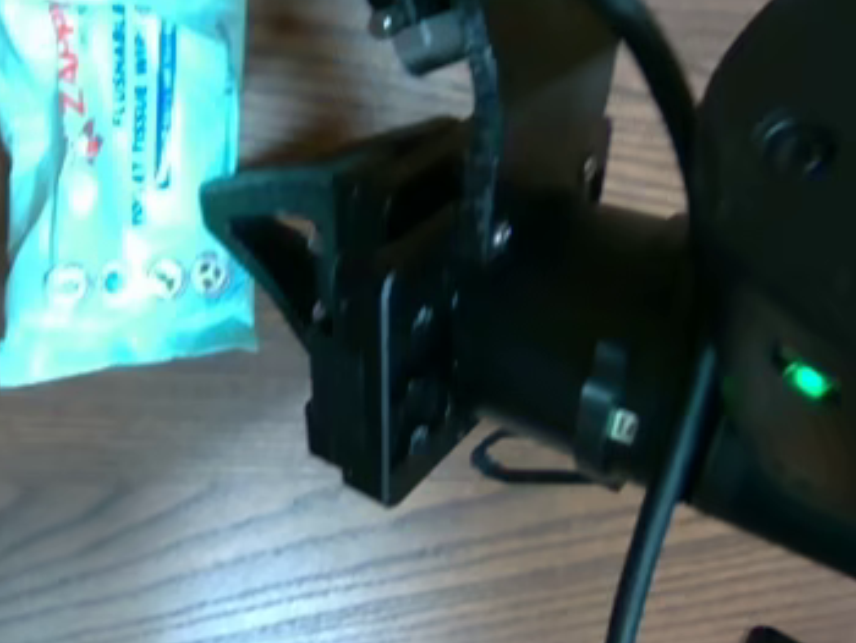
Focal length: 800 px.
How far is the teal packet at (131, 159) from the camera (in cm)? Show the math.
Physical size ≈ 6.5 cm
Edges: (11, 166), (235, 153)
Apparent size = sqrt((235 - 11)^2 + (166 - 153)^2) = 224 px
Depth = focal length * physical size / apparent size = 800 * 6.5 / 224 = 23.2 cm
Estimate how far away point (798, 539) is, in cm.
14.0
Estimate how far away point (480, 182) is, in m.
0.152
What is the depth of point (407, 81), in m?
0.264
